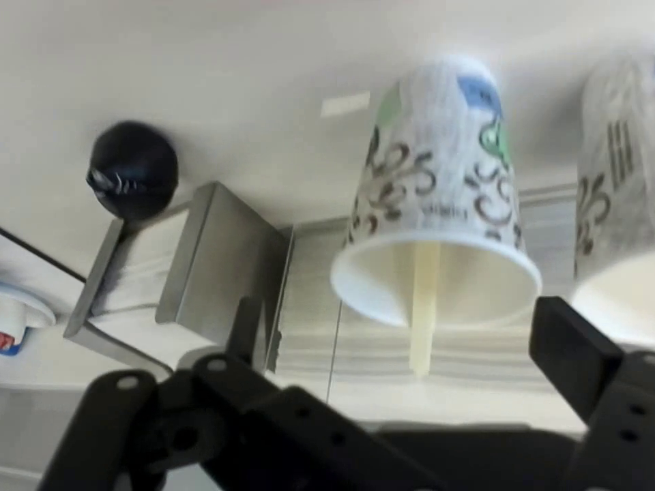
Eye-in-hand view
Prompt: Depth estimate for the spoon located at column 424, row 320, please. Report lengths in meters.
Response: 0.25 meters from the camera.

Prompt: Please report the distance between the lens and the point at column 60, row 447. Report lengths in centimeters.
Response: Approximately 9 centimeters.

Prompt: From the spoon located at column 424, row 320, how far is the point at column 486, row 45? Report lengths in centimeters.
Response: approx 13 centimeters

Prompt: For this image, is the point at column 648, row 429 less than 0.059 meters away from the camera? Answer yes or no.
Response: No.

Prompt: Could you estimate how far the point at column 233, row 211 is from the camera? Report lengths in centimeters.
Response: The depth is 38 centimeters.

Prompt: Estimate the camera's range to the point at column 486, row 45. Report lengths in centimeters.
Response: Roughly 24 centimeters.

